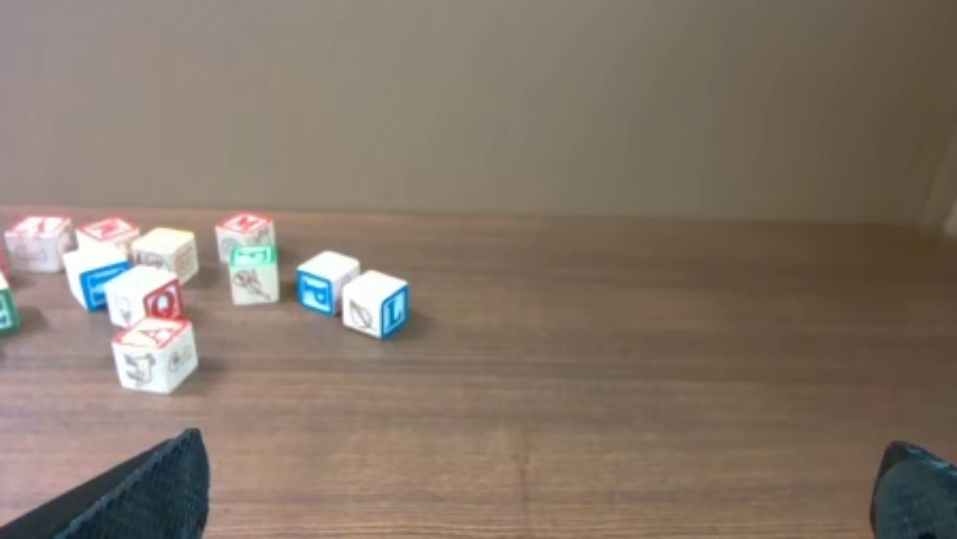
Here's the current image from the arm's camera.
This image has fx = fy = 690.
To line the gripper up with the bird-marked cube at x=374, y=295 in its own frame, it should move 11.0 centimetres to the left and 15.7 centimetres down.
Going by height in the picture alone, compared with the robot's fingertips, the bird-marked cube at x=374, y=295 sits higher.
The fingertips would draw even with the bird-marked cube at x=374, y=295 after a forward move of 31.3 centimetres.
